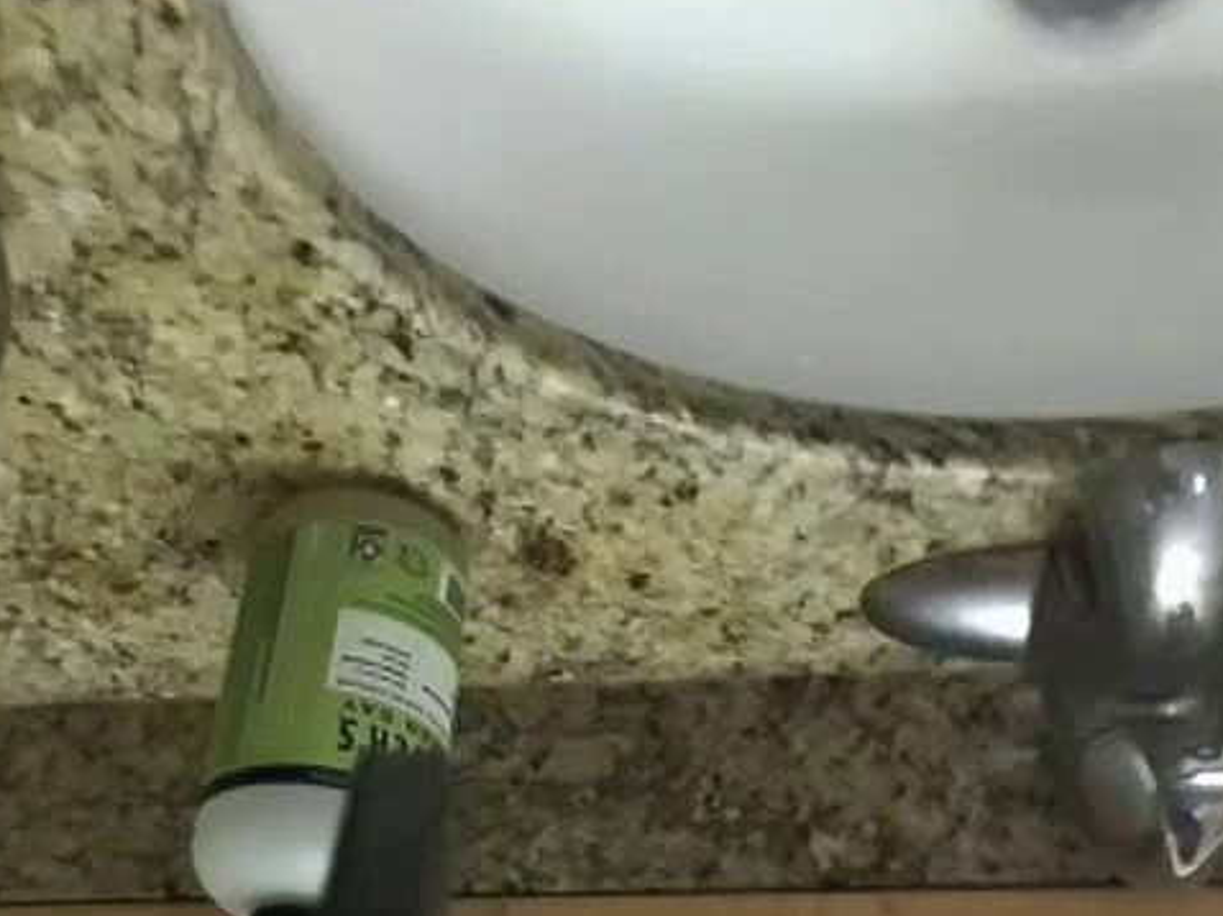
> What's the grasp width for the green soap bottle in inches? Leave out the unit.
2.6
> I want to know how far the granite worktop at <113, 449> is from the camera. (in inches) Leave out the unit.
22.1
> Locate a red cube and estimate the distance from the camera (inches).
No red cube in view.
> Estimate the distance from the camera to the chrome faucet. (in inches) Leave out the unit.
18.1
